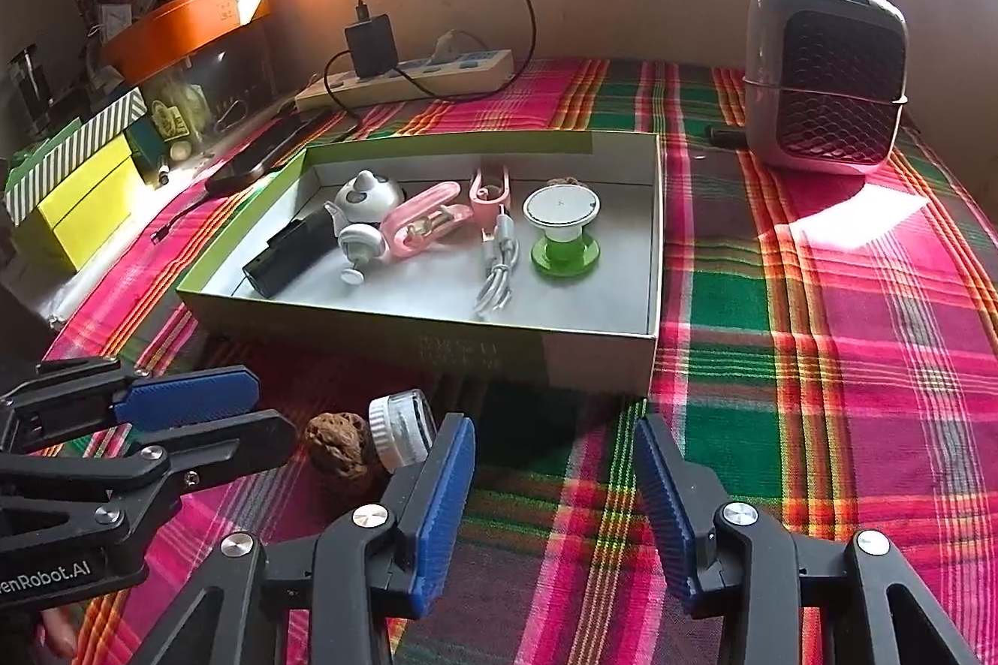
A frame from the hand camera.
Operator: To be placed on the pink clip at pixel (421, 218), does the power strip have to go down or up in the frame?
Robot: down
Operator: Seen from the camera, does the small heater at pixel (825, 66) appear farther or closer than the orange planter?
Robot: closer
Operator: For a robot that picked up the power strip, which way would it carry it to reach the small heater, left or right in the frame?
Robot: right
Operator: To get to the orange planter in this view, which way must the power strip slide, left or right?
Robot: left
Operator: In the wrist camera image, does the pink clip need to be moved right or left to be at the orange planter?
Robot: left
